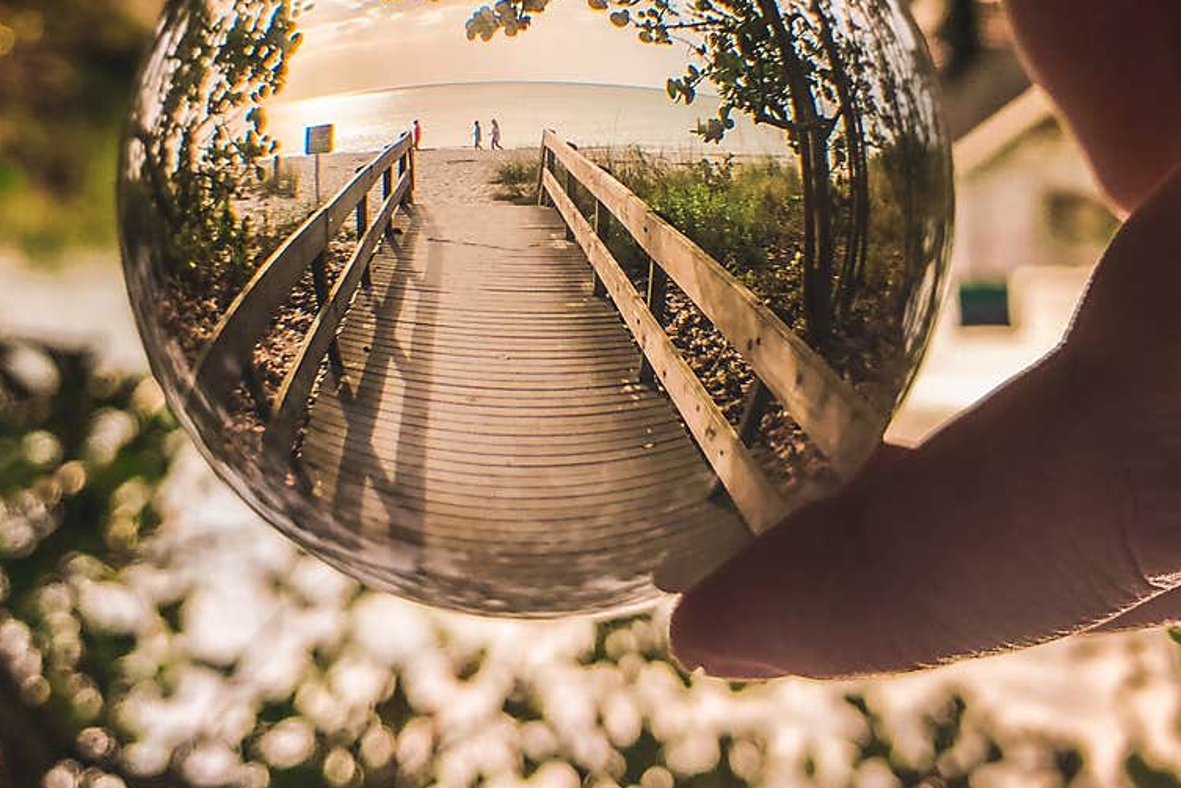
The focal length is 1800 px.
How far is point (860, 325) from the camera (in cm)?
18.2
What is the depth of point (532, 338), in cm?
16.8
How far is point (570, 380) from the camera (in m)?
0.169
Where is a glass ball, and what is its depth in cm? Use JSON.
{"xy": [534, 198], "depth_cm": 16.5}
